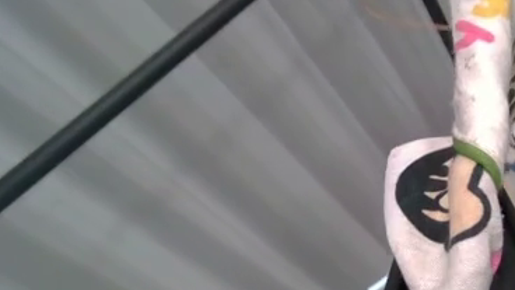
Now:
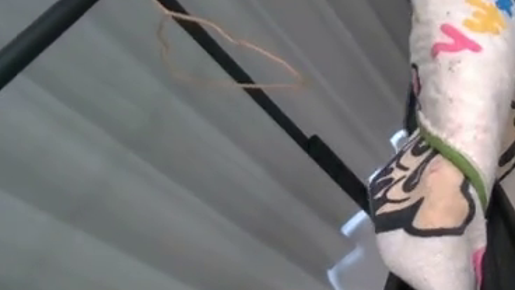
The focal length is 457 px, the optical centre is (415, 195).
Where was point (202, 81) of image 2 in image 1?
[383, 5]
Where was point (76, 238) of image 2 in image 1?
[252, 125]
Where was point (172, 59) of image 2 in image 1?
out of view
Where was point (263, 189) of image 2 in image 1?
[409, 120]
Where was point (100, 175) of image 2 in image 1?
[282, 74]
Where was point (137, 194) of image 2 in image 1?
[306, 98]
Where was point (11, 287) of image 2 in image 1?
[201, 153]
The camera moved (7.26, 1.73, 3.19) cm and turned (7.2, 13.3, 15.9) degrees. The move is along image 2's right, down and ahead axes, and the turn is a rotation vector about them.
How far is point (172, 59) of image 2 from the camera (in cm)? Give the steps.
Same point in image 1: out of view, so can't triangulate
Estimated depth ≈ 114.5 cm
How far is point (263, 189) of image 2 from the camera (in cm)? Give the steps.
Same point in image 1: (409, 120)
Lens distortion: small
Corrected for the turn = (409, 120) rotated by (-7.2, -13.3, -15.9) degrees = (290, 196)
Shift in x = 290 - 263 = 27 px
Pixels from centre = 290 - 415 = -125 px
Depth = (focal length * move right - pixels from centre * move ahead) / shift = (457 * 7.26 - (-125) * 3.19) / 27 = (3317.82 - (-398.75)) / 27 = 3716.57 / 27 = 137.7 cm
